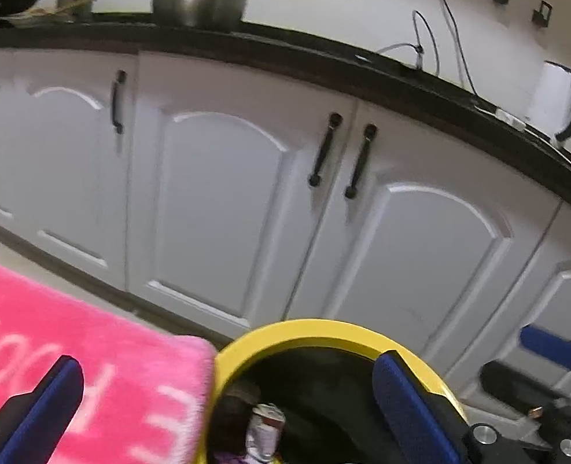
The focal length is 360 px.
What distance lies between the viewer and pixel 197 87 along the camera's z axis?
560 millimetres

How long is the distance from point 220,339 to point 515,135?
0.785 meters

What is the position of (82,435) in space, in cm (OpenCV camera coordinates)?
(-10.6, 11.0, 14.5)

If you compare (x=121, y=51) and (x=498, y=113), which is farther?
(x=498, y=113)

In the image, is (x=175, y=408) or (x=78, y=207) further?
(x=78, y=207)

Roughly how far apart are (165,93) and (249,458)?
587mm

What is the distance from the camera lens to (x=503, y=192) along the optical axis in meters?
0.507

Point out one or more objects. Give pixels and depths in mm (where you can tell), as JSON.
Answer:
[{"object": "black tabletop", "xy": [282, 47], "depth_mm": 485}, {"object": "white kettle", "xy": [557, 98]}, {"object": "yellow-rimmed bin", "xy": [317, 331], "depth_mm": 335}]

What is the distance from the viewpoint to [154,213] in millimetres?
704

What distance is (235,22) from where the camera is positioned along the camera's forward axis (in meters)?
0.723

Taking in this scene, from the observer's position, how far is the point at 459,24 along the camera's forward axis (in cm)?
82.2

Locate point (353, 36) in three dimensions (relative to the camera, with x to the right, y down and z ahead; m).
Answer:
(0.224, -0.579, 0.938)

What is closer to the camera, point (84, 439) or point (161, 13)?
point (84, 439)

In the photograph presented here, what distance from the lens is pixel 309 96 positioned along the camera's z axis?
52.8 centimetres

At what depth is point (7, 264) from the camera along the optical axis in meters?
0.899

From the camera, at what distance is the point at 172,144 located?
0.622 metres

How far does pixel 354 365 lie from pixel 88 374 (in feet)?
0.860

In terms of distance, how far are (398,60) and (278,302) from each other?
754 mm
